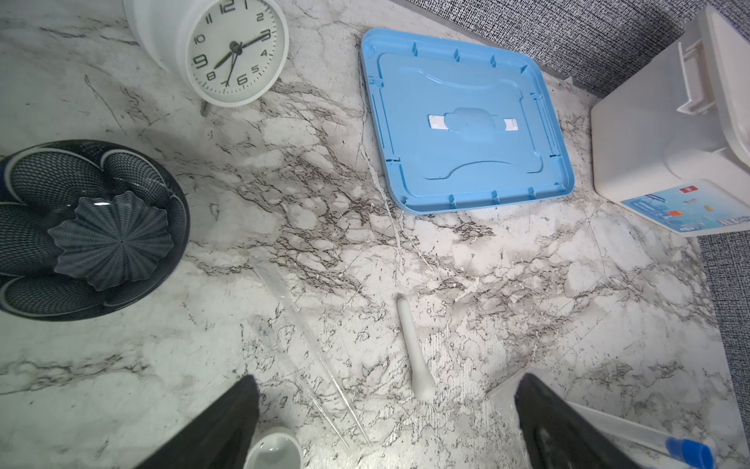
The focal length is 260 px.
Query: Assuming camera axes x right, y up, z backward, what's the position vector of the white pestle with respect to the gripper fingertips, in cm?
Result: (3.2, -5.3, -18.8)
